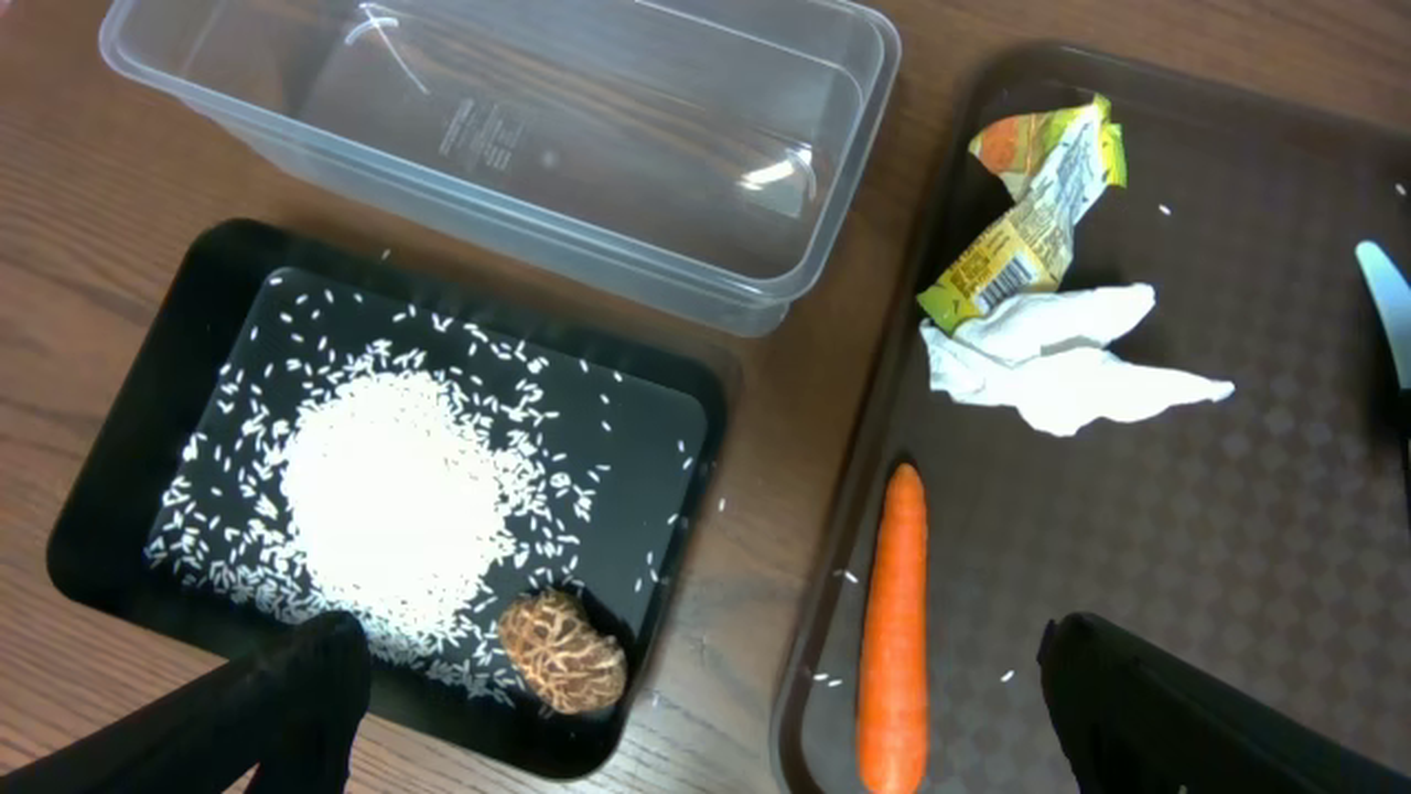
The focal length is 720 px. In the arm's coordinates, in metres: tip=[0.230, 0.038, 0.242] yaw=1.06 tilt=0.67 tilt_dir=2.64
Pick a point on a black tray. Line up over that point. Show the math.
Black tray: at (164, 406)
Spot straight below the gripper: (714, 580)
Offset right in the picture ≈ -0.268 m
Offset up in the picture ≈ 0.080 m
Picture right, in the arm's axes = (cos(yaw), sin(yaw)) = (cos(1.06), sin(1.06)) = (0.489, 0.872)
Picture up, in the arm's axes = (-sin(yaw), cos(yaw)) = (-0.872, 0.489)
Move = offset right × picture right + offset up × picture up = -0.268 × (0.489, 0.872) + 0.080 × (-0.872, 0.489) = (-0.201, -0.195) m
Target = tip + move = (0.230, 0.038) + (-0.201, -0.195) = (0.029, -0.157) m
Length of the move = √((-0.201)² + (-0.195)²) = 0.280 m
Lined up to begin with (within 0.02 m)? 0.280 ≥ 0.02, so no
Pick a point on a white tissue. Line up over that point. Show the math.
White tissue: at (1021, 360)
Spot straight below the gripper: (714, 580)
Offset right in the picture ≈ 0.140 m
Offset up in the picture ≈ 0.099 m
Picture right, in the arm's axes = (cos(yaw), sin(yaw)) = (cos(1.06), sin(1.06)) = (0.489, 0.872)
Picture up, in the arm's axes = (-sin(yaw), cos(yaw)) = (-0.872, 0.489)
Move = offset right × picture right + offset up × picture up = 0.140 × (0.489, 0.872) + 0.099 × (-0.872, 0.489) = (-0.018, 0.170) m
Target = tip + move = (0.230, 0.038) + (-0.018, 0.170) = (0.212, 0.208) m
Length of the move = √((-0.018)² + 0.170²) = 0.171 m
Lined up to begin with (within 0.02 m)? 0.171 ≥ 0.02, so no
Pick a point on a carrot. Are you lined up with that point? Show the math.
Carrot: at (894, 713)
Spot straight below the gripper: (714, 580)
Offset right in the picture ≈ 0.075 m
Offset up in the picture ≈ -0.053 m
Picture right, in the arm's axes = (cos(yaw), sin(yaw)) = (cos(1.06), sin(1.06)) = (0.489, 0.872)
Picture up, in the arm's axes = (-sin(yaw), cos(yaw)) = (-0.872, 0.489)
Move = offset right × picture right + offset up × picture up = 0.075 × (0.489, 0.872) + (-0.053) × (-0.872, 0.489) = (0.083, 0.039) m
Target = tip + move = (0.230, 0.038) + (0.083, 0.039) = (0.313, 0.077) m
Length of the move = √(0.083² + 0.039²) = 0.092 m
Lined up (within 0.02 m)? 0.092 ≥ 0.02, so no
